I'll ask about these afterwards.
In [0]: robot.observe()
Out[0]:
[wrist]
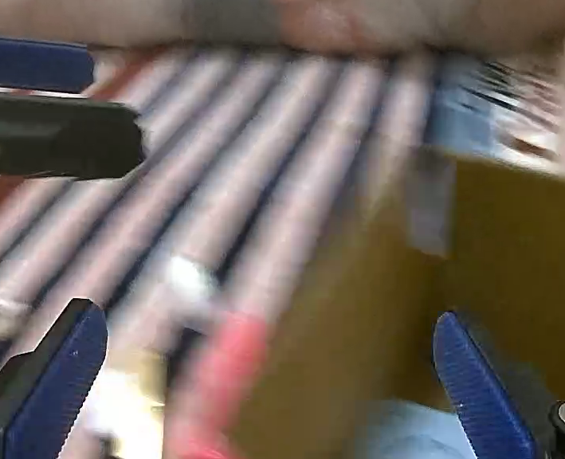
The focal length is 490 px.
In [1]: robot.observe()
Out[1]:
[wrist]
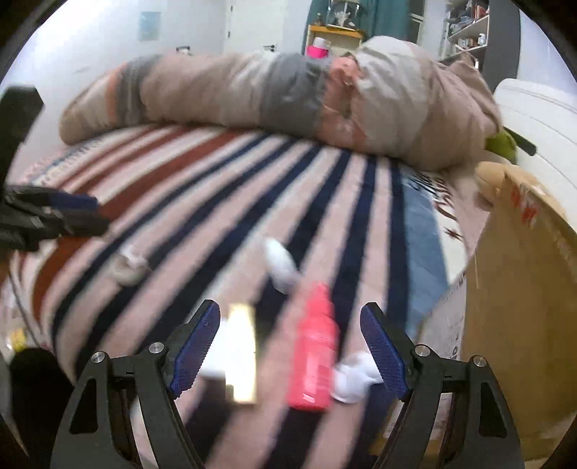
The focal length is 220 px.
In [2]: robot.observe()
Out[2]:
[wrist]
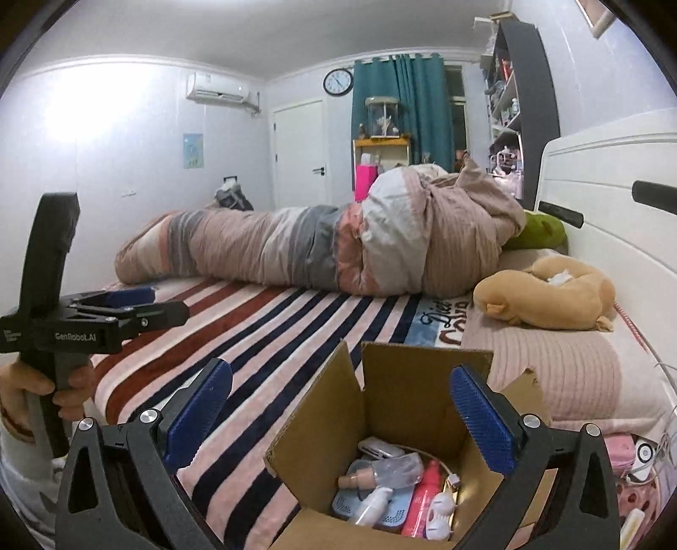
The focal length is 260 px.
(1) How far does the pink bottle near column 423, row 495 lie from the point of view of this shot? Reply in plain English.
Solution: The pink bottle near column 423, row 495 sits 0.201 m from the camera.
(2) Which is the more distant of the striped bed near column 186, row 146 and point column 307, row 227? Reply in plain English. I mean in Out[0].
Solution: Seen from the camera, of the striped bed near column 186, row 146 and point column 307, row 227 the further one is the striped bed near column 186, row 146.
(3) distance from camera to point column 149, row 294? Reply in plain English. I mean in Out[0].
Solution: Point column 149, row 294 sits 0.387 m from the camera.
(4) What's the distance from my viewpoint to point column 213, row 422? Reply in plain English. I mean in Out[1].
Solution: The depth of point column 213, row 422 is 0.122 m.
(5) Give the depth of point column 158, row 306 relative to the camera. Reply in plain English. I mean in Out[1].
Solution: The image puts point column 158, row 306 at a depth of 0.184 m.
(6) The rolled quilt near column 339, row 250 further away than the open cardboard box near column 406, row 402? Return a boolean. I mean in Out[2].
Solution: True
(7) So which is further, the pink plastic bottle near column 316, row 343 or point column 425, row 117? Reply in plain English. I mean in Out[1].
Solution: As for the pink plastic bottle near column 316, row 343 and point column 425, row 117, the farther away is point column 425, row 117.
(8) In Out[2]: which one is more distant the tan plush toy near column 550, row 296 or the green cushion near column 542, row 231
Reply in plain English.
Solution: From the camera's viewpoint, the farther of the tan plush toy near column 550, row 296 and the green cushion near column 542, row 231 is the green cushion.
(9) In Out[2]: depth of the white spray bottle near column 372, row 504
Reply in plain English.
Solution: From where the picture was taken, the white spray bottle near column 372, row 504 is about 0.187 m away.
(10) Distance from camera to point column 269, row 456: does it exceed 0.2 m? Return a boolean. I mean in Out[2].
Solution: False
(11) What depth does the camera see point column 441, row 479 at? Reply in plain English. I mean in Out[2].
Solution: The distance between the camera and point column 441, row 479 comes out to 0.223 m.
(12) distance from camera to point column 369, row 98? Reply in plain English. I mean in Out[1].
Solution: Along the camera's viewing axis, point column 369, row 98 is 0.384 m out.
